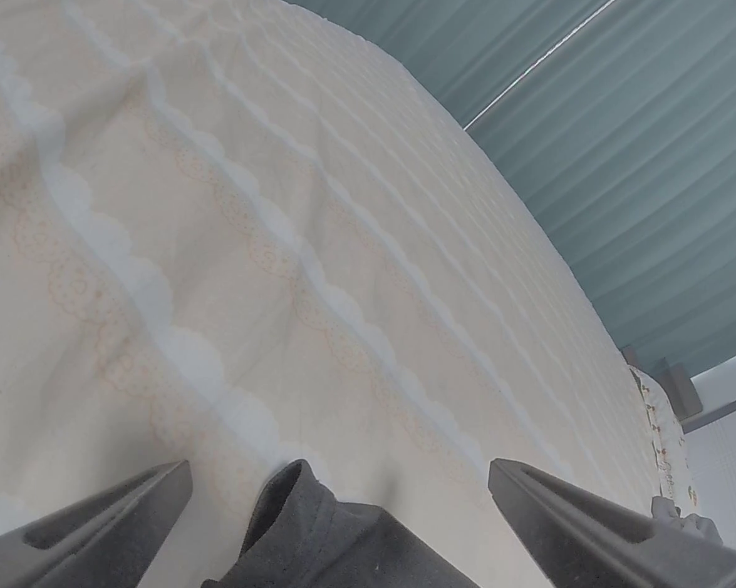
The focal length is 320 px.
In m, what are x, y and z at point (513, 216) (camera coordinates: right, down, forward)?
(0.325, -0.172, 0.689)

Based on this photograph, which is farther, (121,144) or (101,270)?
(121,144)

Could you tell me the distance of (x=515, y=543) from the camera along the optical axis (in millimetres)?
160

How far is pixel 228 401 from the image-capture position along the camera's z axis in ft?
0.331

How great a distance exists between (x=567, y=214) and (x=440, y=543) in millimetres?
1560

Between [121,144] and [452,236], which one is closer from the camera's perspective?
[121,144]

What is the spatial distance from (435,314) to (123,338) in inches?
7.19

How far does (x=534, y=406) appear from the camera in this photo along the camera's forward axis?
0.265 m

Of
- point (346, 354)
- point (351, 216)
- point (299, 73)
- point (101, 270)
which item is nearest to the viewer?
point (101, 270)

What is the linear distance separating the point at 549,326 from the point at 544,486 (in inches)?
16.20

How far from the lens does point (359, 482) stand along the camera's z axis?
118mm

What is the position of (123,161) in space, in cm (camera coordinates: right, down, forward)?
(-10.6, -6.0, 11.4)

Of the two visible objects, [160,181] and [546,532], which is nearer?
[546,532]

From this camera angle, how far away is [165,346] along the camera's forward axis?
0.310 ft

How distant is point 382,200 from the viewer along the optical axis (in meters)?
0.255

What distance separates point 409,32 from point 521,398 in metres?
1.614

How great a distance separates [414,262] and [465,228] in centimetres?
16.2

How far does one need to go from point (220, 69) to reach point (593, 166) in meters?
1.532

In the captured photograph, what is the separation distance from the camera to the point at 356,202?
226 mm

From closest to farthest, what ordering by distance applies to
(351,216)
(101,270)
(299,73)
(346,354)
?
(101,270) < (346,354) < (351,216) < (299,73)

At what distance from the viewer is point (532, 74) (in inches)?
45.34

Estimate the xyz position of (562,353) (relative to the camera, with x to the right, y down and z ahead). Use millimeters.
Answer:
(270, 79, 412)

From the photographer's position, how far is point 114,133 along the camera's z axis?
11.6 centimetres
